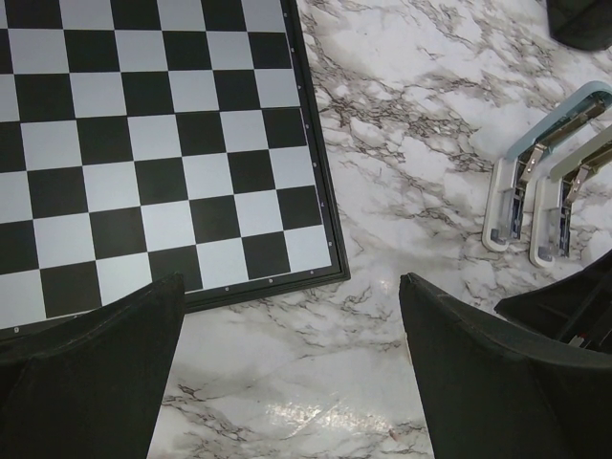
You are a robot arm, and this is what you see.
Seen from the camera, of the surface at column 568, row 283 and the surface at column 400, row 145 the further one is the surface at column 400, row 145.
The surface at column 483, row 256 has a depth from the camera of 39 centimeters.
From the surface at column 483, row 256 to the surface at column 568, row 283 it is 11 centimeters.
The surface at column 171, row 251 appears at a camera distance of 29 centimeters.
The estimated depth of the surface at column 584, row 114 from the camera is 34 centimeters.
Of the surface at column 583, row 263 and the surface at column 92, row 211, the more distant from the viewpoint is the surface at column 583, row 263.
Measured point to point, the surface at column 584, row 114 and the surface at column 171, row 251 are 38 centimeters apart.
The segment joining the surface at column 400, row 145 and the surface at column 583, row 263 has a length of 26 centimeters.
